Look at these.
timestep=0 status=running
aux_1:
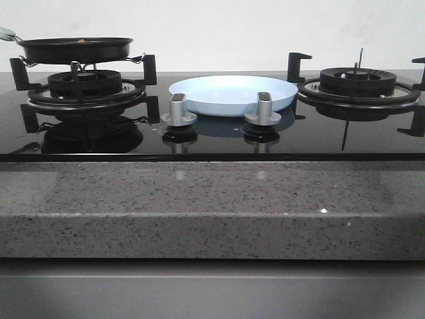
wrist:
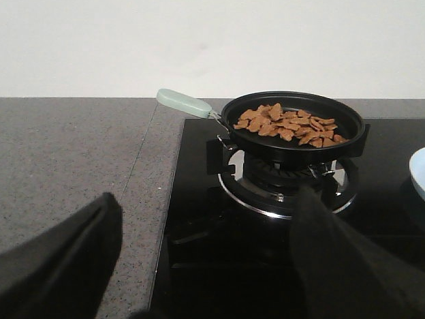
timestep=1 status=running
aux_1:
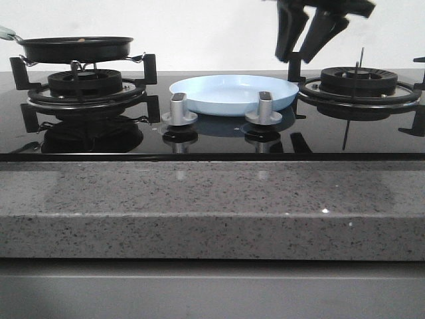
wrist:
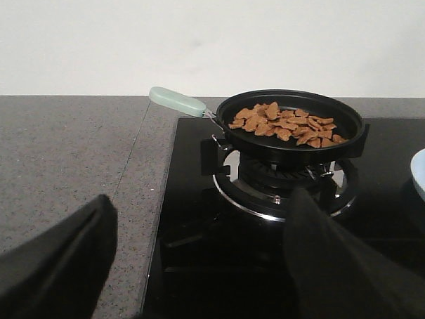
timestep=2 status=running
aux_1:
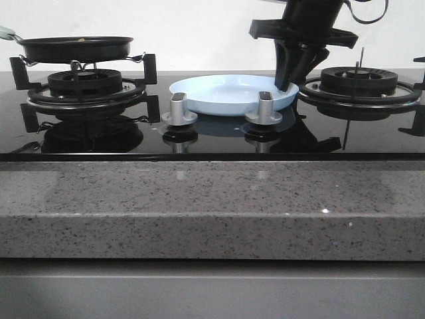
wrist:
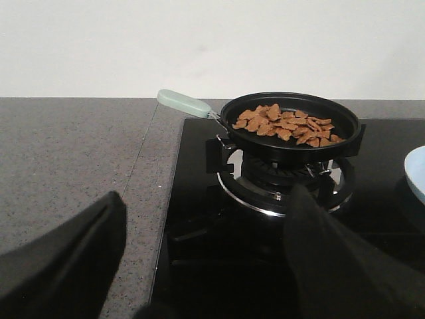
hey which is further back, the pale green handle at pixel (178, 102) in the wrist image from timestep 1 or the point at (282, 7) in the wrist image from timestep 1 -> The point at (282, 7) in the wrist image from timestep 1.
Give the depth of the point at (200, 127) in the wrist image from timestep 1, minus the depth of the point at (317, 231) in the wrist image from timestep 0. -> 0.464 metres.
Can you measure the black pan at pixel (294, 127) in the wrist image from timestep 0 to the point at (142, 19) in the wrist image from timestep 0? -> 0.364 metres.
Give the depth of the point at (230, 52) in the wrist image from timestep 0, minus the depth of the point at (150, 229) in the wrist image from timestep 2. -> 0.267 metres.
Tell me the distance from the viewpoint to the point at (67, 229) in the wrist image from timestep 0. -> 0.086 metres.
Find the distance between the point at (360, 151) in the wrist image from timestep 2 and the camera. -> 0.501 metres.
